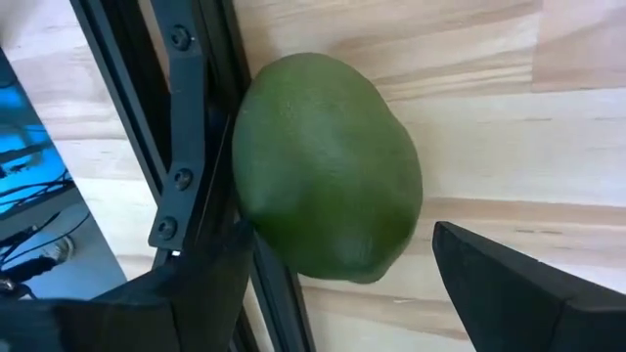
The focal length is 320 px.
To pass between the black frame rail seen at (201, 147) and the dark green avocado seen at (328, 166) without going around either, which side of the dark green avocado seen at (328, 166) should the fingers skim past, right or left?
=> left
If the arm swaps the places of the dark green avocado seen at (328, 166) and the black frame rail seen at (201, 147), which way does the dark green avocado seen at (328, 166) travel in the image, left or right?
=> left
